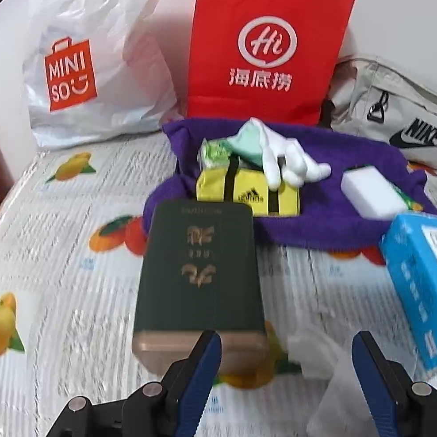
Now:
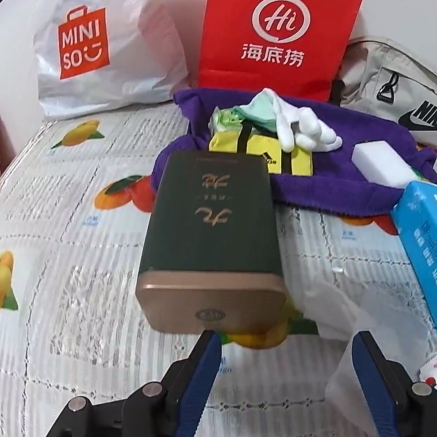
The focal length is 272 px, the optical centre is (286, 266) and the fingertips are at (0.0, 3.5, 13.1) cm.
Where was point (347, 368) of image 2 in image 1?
[330, 403]
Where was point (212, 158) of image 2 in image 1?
[197, 208]
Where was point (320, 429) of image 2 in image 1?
out of view
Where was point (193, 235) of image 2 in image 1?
[180, 294]
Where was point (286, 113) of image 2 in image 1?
[273, 145]
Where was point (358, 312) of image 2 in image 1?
[340, 353]
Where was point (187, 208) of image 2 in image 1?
[174, 265]
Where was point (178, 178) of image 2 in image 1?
[164, 232]
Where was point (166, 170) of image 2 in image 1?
[153, 221]
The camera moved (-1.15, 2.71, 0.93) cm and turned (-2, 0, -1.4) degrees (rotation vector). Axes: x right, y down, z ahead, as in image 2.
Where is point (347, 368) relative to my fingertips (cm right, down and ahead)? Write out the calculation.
Match in image 1: (330, 403)
Lens distortion: too large to triangulate
Depth by eye ~ 16.8 cm
Right of the camera ~ 4.0 cm
Down from the camera ~ 6.7 cm
From the fingertips = (right, down, depth) - fingertips = (4.0, 6.7, 16.8) - (0.0, 3.5, 13.1) = (4.0, 3.2, 3.7) cm
Between the fingers? no
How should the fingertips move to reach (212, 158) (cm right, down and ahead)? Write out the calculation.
Match in image 1: (197, 208)
Lens distortion: too large to triangulate
Depth by eye ~ 18.2 cm
Right of the camera ~ -5.4 cm
Down from the camera ~ -7.9 cm
From the fingertips = (right, down, depth) - fingertips = (-5.4, -7.9, 18.2) - (0.0, 3.5, 13.1) = (-5.4, -11.4, 5.1) cm
Between the fingers? no
